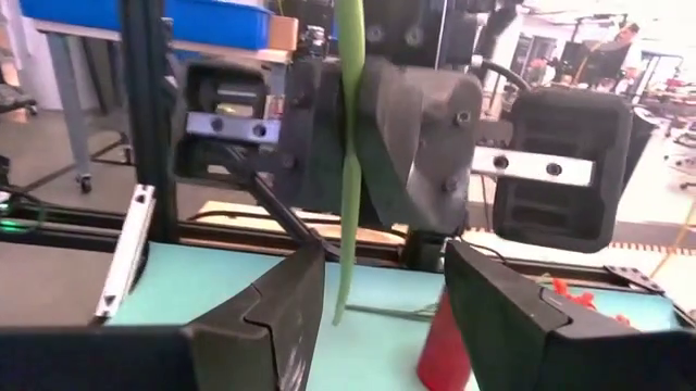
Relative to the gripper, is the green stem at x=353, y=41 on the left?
Yes
